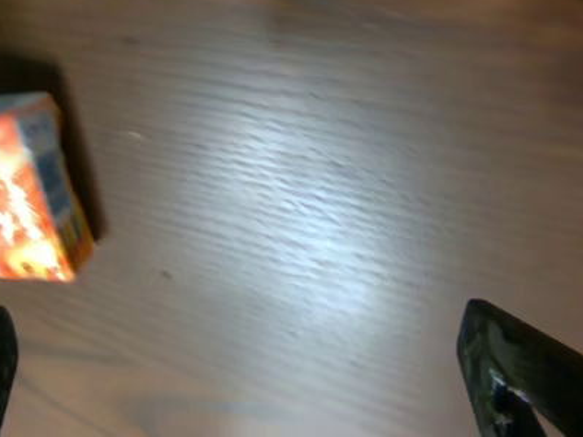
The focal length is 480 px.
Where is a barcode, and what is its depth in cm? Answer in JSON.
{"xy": [47, 164], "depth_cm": 17.9}
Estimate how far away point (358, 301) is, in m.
0.178
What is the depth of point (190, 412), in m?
0.244
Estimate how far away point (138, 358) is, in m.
0.239
